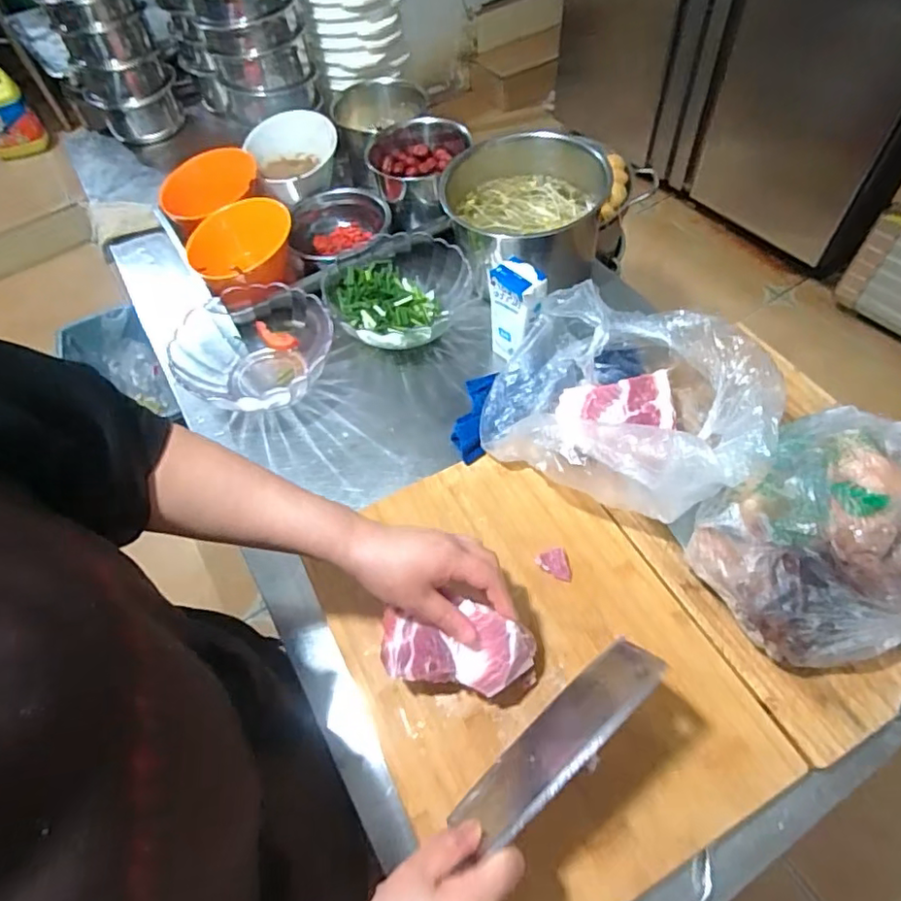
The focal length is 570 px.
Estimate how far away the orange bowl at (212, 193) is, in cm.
84.6
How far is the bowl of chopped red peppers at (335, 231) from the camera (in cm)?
85.3
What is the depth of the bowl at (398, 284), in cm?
77.3
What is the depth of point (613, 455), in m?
0.521
